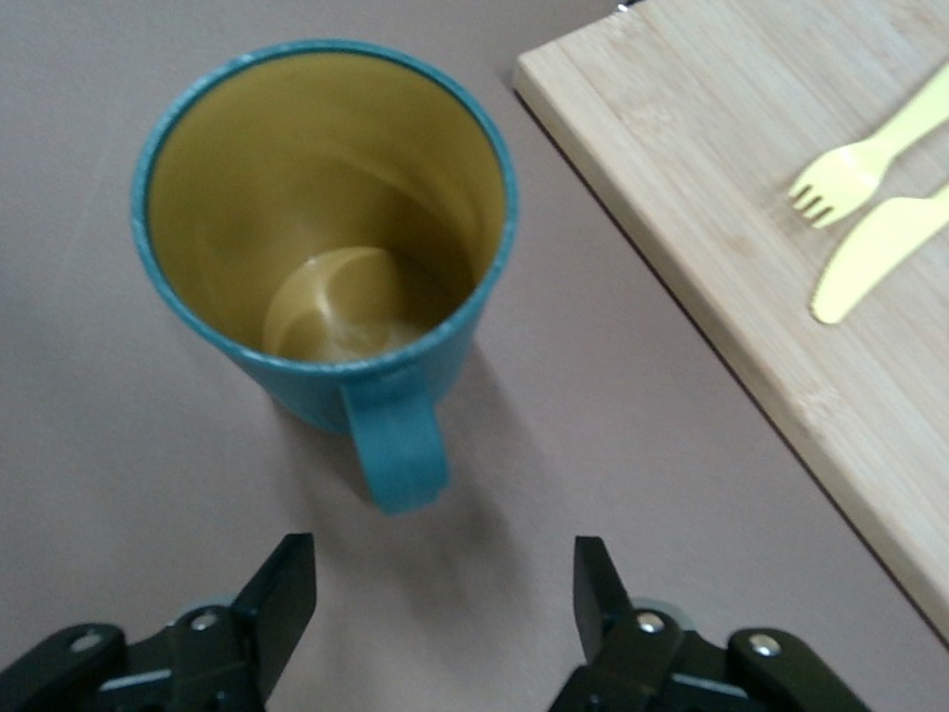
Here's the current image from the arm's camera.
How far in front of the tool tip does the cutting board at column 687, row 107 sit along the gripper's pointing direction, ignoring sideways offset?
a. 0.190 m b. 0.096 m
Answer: b
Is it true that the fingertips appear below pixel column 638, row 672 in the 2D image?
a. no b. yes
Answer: a
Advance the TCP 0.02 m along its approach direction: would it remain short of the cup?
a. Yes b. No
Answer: a
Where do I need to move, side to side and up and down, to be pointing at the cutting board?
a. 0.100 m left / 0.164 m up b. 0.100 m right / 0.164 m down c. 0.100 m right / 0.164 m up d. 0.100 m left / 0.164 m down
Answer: c
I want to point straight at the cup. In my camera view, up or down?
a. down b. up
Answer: b
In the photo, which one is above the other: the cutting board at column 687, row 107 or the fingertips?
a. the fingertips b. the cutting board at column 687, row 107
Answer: b
